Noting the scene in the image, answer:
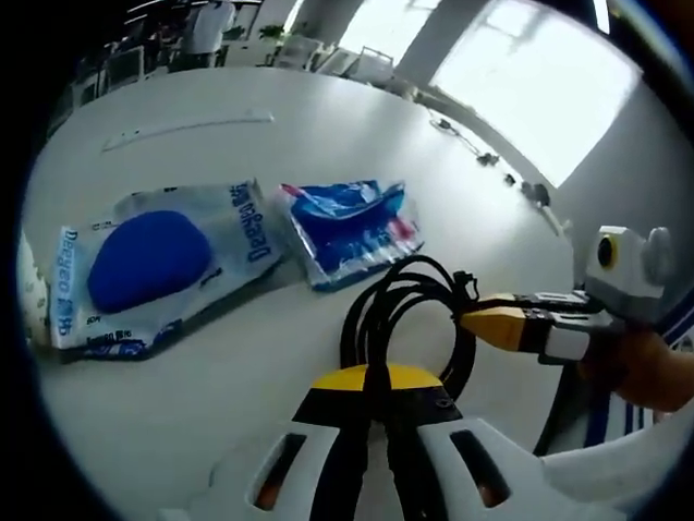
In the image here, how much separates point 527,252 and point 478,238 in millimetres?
193

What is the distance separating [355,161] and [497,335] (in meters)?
0.279

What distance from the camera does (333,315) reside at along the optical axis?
0.160 metres

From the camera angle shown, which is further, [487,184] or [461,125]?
[461,125]

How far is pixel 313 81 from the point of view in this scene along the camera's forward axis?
0.592 meters

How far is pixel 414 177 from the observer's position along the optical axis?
348mm

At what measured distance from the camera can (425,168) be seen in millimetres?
396

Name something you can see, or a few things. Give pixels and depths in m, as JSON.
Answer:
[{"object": "white table", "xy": [326, 119], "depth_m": 0.380}]

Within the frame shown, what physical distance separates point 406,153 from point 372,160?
0.127 meters

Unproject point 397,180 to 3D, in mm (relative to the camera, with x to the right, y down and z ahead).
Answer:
(71, -117, 317)

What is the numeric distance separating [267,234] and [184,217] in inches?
2.98

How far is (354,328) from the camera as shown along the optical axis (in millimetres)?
155

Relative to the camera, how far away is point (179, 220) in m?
0.144

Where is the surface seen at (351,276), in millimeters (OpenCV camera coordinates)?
(3, 13, 183)

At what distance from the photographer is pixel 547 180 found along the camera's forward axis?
51.23 inches

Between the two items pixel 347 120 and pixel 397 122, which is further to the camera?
pixel 397 122

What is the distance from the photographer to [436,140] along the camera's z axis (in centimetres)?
59.7

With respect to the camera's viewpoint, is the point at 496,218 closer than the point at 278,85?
Yes
